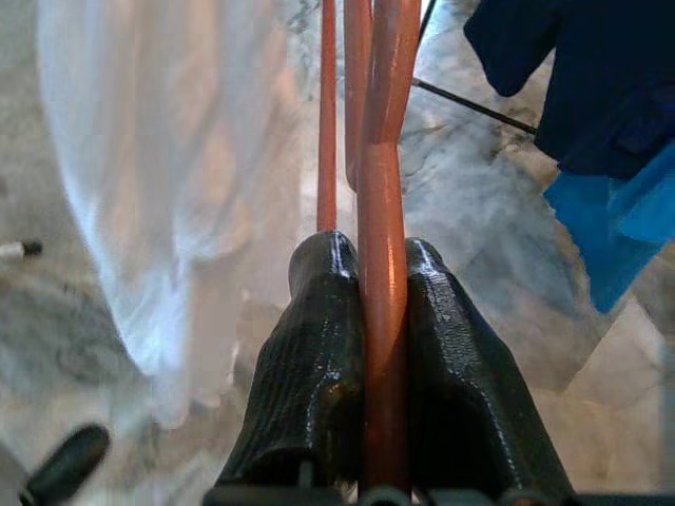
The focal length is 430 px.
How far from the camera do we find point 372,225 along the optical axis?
7.5 cm

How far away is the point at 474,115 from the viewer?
1190 mm

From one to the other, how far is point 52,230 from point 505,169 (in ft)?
3.424

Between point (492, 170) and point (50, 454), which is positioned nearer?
point (50, 454)

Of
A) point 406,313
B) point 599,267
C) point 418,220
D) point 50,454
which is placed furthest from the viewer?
point 418,220

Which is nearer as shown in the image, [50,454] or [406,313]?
[406,313]

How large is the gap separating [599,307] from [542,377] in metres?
0.180

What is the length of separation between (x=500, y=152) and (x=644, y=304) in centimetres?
48.7

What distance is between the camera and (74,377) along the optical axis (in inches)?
28.31

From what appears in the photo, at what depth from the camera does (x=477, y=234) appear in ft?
3.208

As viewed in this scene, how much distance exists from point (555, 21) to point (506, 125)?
0.540m

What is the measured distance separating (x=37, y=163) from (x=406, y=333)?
109.8cm

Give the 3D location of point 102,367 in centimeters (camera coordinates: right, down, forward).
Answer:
(-40.0, 20.1, 73.2)

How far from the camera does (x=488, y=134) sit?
3.798 feet

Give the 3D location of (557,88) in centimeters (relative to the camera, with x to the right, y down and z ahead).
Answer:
(35.4, -26.0, 68.8)

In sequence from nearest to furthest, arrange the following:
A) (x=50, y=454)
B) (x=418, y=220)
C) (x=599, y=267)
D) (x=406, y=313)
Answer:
(x=406, y=313) < (x=50, y=454) < (x=599, y=267) < (x=418, y=220)

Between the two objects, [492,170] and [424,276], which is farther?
[492,170]

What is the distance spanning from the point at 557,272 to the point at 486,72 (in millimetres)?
461

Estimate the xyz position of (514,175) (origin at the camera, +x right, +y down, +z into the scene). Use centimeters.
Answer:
(44.9, -18.8, 109.0)

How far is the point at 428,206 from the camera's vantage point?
99.9 centimetres

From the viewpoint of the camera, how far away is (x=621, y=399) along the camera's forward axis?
2.768ft

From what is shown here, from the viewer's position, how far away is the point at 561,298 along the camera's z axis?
3.037 feet

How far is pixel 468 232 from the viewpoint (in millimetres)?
976
